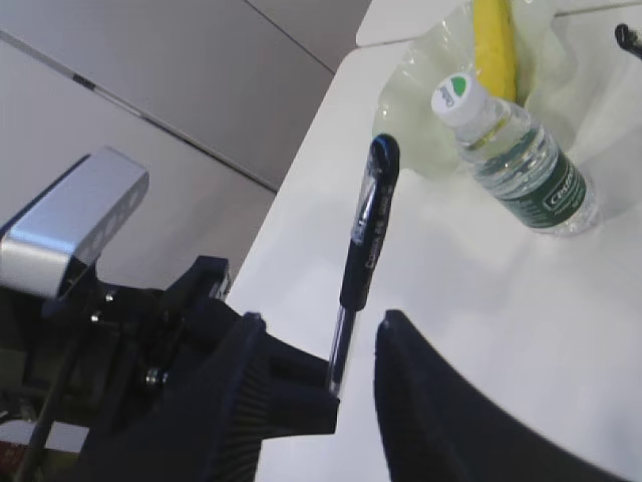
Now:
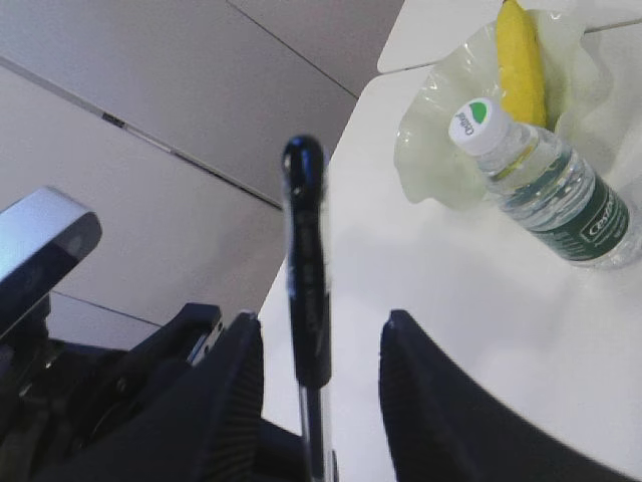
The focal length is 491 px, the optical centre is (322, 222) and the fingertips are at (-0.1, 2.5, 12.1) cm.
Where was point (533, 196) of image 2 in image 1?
[502, 166]
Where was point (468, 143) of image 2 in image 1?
[449, 114]
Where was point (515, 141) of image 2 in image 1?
[490, 114]
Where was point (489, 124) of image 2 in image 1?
[467, 97]
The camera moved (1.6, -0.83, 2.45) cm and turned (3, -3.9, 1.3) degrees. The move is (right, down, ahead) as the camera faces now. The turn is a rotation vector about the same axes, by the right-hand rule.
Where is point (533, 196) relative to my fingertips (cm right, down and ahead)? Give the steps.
Same point in image 1: (502, 166)
Lens distortion: small
With the camera's turn undone = (502, 166) rotated by (-3, 3.9, -1.3) degrees = (539, 186)
Parallax in y = 186 - 196 = -10 px
Pixels from centre = 186 - 222 = -36 px
Depth = (focal length * move down - pixels from centre * move ahead) / parallax = (491 * (-0.83) - (-36) * 2.45) / (-10) = (-407.53 - (-88.2)) / (-10) = -319.33 / (-10) = 31.9 cm
Right of the camera: about 13.6 cm
Down from the camera: about -1.7 cm
Offset = (right, down, depth) - fingertips = (13.6, -1.7, 31.9) - (-0.1, 2.5, 12.1) = (13.7, -4.2, 19.8) cm
Would closing now pinch that exact spot? no
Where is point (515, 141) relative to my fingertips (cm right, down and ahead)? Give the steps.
Same point in image 1: (490, 114)
Lens distortion: small
With the camera's turn undone = (490, 114) rotated by (-3, 3.9, -1.3) degrees = (524, 134)
Parallax in x = 524 - 515 = 9 px, too small to triangulate
Depth by eye: about 30.4 cm
Right of the camera: about 11.8 cm
Down from the camera: about -5.0 cm
Offset = (right, down, depth) - fingertips = (11.8, -5.0, 30.4) - (-0.1, 2.5, 12.1) = (11.9, -7.5, 18.3) cm
Would closing now pinch that exact spot? no
